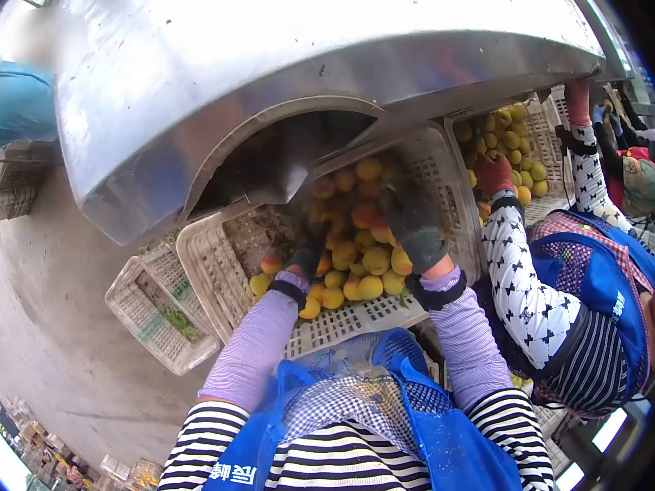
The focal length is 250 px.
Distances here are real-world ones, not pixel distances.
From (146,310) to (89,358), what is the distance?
1.593 metres

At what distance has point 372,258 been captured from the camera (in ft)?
1.864

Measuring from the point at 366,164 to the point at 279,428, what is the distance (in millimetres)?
549

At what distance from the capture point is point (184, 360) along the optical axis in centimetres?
104.4

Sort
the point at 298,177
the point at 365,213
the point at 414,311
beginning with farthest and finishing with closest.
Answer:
the point at 365,213 → the point at 414,311 → the point at 298,177

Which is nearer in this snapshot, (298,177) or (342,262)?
(298,177)

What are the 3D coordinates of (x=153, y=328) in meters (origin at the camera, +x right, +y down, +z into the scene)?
(-0.875, 0.432, 1.005)

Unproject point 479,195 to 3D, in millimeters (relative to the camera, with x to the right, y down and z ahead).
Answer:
(351, -111, 492)

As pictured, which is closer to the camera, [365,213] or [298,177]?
[298,177]

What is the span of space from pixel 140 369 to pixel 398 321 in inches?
77.74

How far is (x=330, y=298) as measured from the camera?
2.086ft

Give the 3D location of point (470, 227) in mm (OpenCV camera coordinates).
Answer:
(290, -34, 448)

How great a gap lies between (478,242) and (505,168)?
169mm

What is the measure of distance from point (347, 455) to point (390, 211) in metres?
0.315

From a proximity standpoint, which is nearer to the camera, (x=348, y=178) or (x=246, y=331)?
(x=246, y=331)

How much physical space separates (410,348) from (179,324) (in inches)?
48.36

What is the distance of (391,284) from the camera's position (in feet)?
1.891

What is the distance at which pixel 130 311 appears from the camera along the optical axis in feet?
3.031

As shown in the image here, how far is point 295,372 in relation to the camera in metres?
0.343

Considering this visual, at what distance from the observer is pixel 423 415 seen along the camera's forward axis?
0.683 ft

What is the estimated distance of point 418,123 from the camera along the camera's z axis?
37.9 cm

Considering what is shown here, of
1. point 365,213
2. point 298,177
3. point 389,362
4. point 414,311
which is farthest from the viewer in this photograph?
point 365,213

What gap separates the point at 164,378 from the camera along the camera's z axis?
131.2cm
